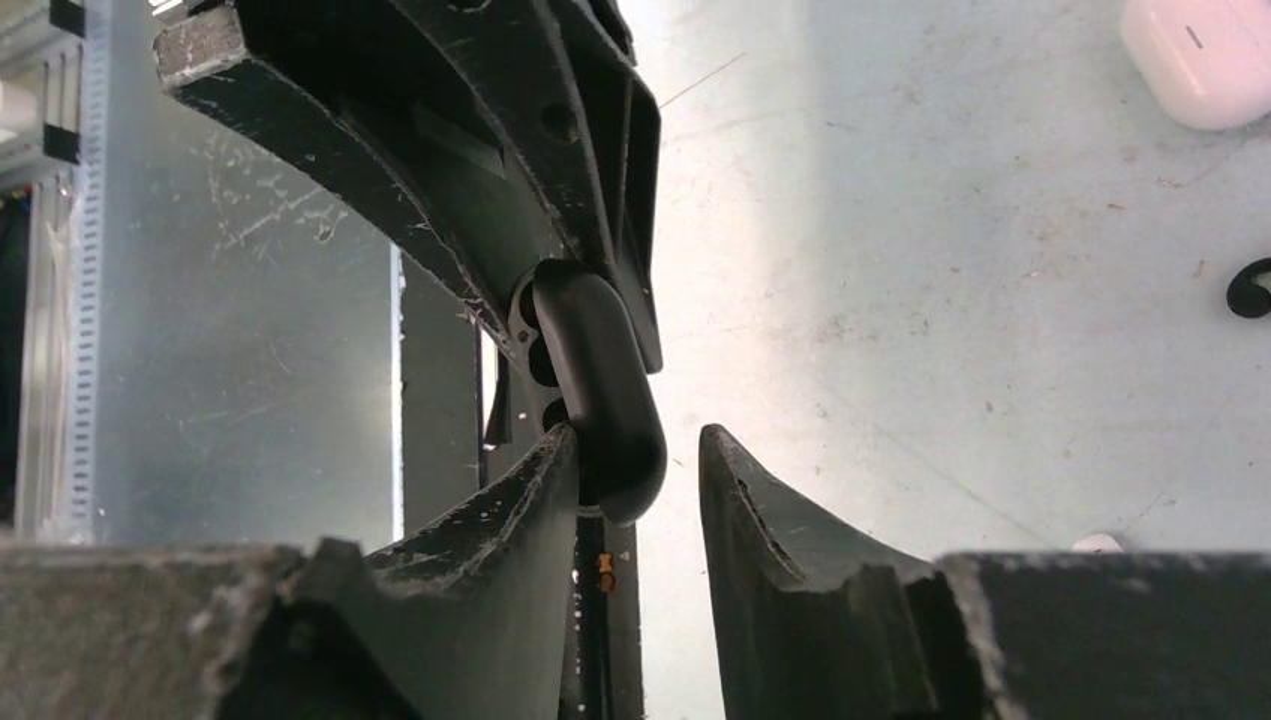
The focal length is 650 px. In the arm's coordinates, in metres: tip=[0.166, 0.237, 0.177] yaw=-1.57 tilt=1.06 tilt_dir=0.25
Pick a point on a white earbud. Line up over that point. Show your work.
White earbud: at (1198, 41)
Where the gripper would land: (637, 438)
Error right in the picture ≈ 0.159 m
Error up in the picture ≈ 0.141 m
Picture right, in the arm's axes = (cos(yaw), sin(yaw)) = (cos(-1.57), sin(-1.57)) = (0.001, -1.000)
Picture up, in the arm's axes = (-sin(yaw), cos(yaw)) = (1.000, 0.001)
Move = error right × picture right + error up × picture up = 0.159 × (0.001, -1.000) + 0.141 × (1.000, 0.001) = (0.141, -0.159) m
New position = tip + move = (0.166, 0.237) + (0.141, -0.159) = (0.307, 0.078) m
Length of the move = √(0.141² + (-0.159)²) = 0.213 m
Already lined up (within 0.02 m)? 0.213 ≥ 0.02, so no
